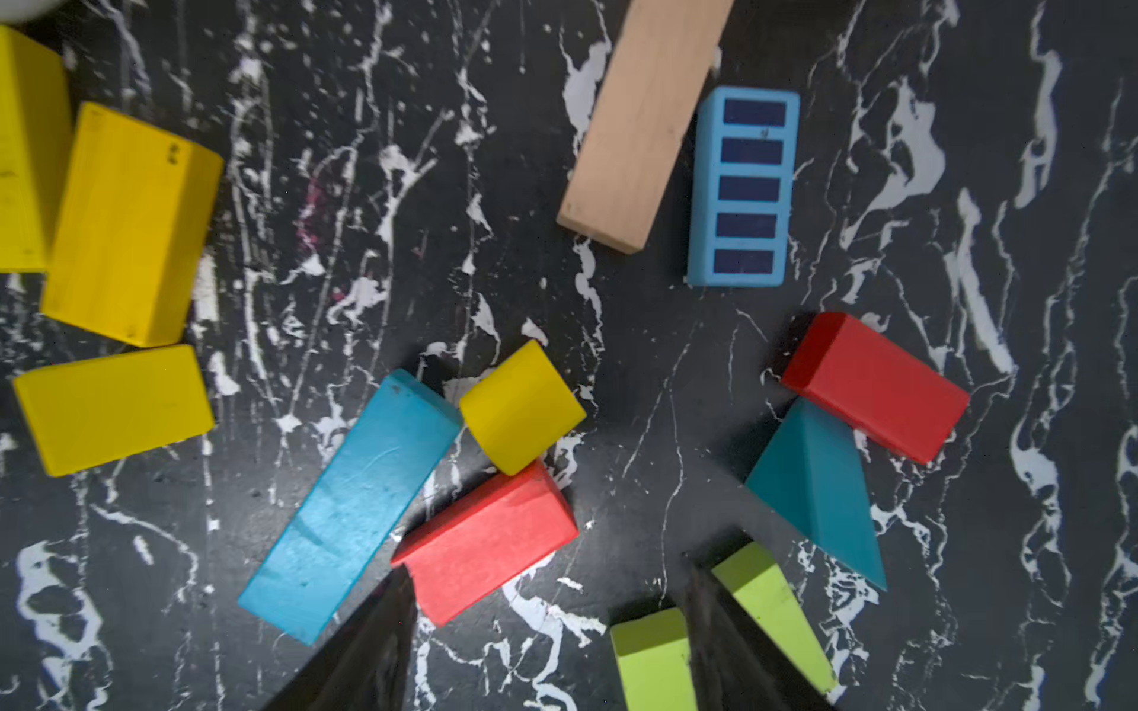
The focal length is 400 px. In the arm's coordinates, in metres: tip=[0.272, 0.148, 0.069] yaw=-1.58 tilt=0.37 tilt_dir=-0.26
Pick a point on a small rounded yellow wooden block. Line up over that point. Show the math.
Small rounded yellow wooden block: pixel (519, 408)
Going straight down, the gripper lands at: (543, 503)
Gap right in the picture ≈ -0.008 m
Gap up in the picture ≈ 0.034 m
Picture right, in the arm's axes = (cos(yaw), sin(yaw)) = (cos(-1.58), sin(-1.58)) = (-0.009, -1.000)
Picture up, in the arm's axes = (-sin(yaw), cos(yaw)) = (1.000, -0.009)
Move = gap right × picture right + gap up × picture up = -0.008 × (-0.009, -1.000) + 0.034 × (1.000, -0.009) = (0.034, 0.008) m
New position = tip + move = (0.272, 0.148) + (0.034, 0.008) = (0.306, 0.156) m
Distance to move = √(0.034² + 0.008²) = 0.035 m
Lined up before moving (within 0.02 m)? 0.035 ≥ 0.02, so no
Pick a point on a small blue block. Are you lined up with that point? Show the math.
Small blue block: pixel (400, 438)
Going straight down, the gripper lands at: (543, 503)
Gap right in the picture ≈ -0.046 m
Gap up in the picture ≈ 0.024 m
Picture right, in the arm's axes = (cos(yaw), sin(yaw)) = (cos(-1.58), sin(-1.58)) = (-0.009, -1.000)
Picture up, in the arm's axes = (-sin(yaw), cos(yaw)) = (1.000, -0.009)
Move = gap right × picture right + gap up × picture up = -0.046 × (-0.009, -1.000) + 0.024 × (1.000, -0.009) = (0.024, 0.046) m
New position = tip + move = (0.272, 0.148) + (0.024, 0.046) = (0.296, 0.194) m
Distance to move = √(0.024² + 0.046²) = 0.052 m
Lined up (within 0.02 m)? 0.052 ≥ 0.02, so no
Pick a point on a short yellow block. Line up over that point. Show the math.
Short yellow block: pixel (140, 194)
Going straight down, the gripper lands at: (543, 503)
Gap right in the picture ≈ -0.117 m
Gap up in the picture ≈ 0.093 m
Picture right, in the arm's axes = (cos(yaw), sin(yaw)) = (cos(-1.58), sin(-1.58)) = (-0.009, -1.000)
Picture up, in the arm's axes = (-sin(yaw), cos(yaw)) = (1.000, -0.009)
Move = gap right × picture right + gap up × picture up = -0.117 × (-0.009, -1.000) + 0.093 × (1.000, -0.009) = (0.094, 0.116) m
New position = tip + move = (0.272, 0.148) + (0.094, 0.116) = (0.366, 0.264) m
Distance to move = √(0.094² + 0.116²) = 0.149 m
Lined up before moving (within 0.02 m)? 0.149 ≥ 0.02, so no
